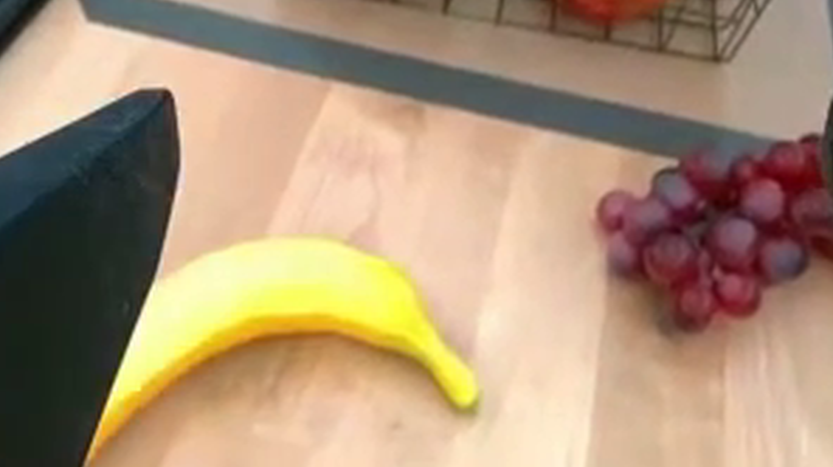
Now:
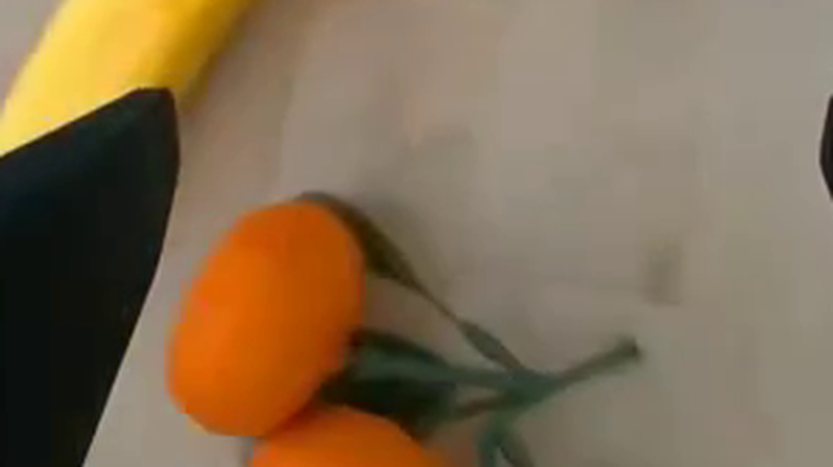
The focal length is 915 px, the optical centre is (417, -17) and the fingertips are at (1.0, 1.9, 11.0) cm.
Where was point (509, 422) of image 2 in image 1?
out of view
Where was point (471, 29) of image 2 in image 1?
[289, 451]
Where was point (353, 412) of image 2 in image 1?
out of view
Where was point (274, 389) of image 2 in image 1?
out of view
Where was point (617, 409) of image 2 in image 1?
out of view
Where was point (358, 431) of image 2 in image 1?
out of view
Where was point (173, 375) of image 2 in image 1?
out of view
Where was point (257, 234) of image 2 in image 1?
out of view
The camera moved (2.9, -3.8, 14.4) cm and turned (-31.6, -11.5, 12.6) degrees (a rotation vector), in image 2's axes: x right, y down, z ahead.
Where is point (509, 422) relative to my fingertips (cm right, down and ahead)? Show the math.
In image 1: out of view, so can't triangulate
Depth ≈ 18.3 cm
Right of the camera = (x - centre x) * depth / focal length = (509 - 417) * 18.3 / 915 = 1.8 cm
Down from the camera = (y - centre y) * depth / focal length = (422 - (-17)) * 18.3 / 915 = 8.8 cm
Offset = (right, down, depth) - fingertips = (1.8, 8.8, 18.3) - (1.0, 1.9, 11.0) = (0.8, 6.9, 7.3) cm
Between the fingers? no
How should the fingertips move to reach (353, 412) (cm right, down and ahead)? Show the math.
In image 1: out of view, so can't triangulate
Depth ≈ 16.7 cm
Right of the camera = (x - centre x) * depth / focal length = (353 - 417) * 16.7 / 915 = -1.2 cm
Down from the camera = (y - centre y) * depth / focal length = (412 - (-17)) * 16.7 / 915 = 7.8 cm
Offset = (right, down, depth) - fingertips = (-1.2, 7.8, 16.7) - (1.0, 1.9, 11.0) = (-2.2, 5.9, 5.7) cm
Between the fingers? no
